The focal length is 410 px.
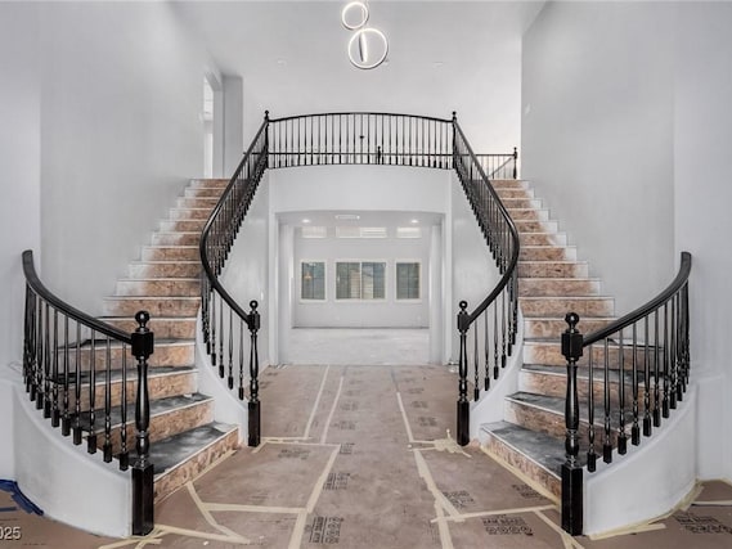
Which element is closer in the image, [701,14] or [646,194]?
[701,14]

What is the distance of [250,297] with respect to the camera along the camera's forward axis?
552 cm

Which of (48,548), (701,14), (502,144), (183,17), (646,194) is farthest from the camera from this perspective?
(502,144)

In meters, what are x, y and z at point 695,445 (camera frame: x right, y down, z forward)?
(2.10, 1.09, 2.63)

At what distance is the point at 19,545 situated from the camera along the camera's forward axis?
1.97 m

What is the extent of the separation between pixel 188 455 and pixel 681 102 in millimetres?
4293

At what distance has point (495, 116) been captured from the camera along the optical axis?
9.63 metres

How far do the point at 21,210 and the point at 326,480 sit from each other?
2.76 m

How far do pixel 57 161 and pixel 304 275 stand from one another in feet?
33.2

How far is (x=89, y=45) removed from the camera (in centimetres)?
359

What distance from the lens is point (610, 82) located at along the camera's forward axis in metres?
4.03

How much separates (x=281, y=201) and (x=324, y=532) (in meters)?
5.41

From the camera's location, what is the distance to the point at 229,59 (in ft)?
23.5

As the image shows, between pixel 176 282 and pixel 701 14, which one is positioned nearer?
pixel 701 14

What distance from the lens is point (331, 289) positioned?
13.1 metres

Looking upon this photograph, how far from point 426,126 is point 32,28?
9.55 meters

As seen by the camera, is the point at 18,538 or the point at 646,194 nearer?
the point at 18,538

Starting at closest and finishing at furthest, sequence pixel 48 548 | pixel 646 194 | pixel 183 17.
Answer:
pixel 48 548 → pixel 646 194 → pixel 183 17

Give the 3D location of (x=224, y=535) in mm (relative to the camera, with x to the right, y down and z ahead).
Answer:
(-742, 1366, 2120)

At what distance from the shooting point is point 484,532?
7.09 ft

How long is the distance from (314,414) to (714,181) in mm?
3771

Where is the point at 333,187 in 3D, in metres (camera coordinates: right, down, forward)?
(-0.54, -1.45, 6.74)

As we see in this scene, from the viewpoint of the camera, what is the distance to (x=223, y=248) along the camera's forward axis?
4434 mm
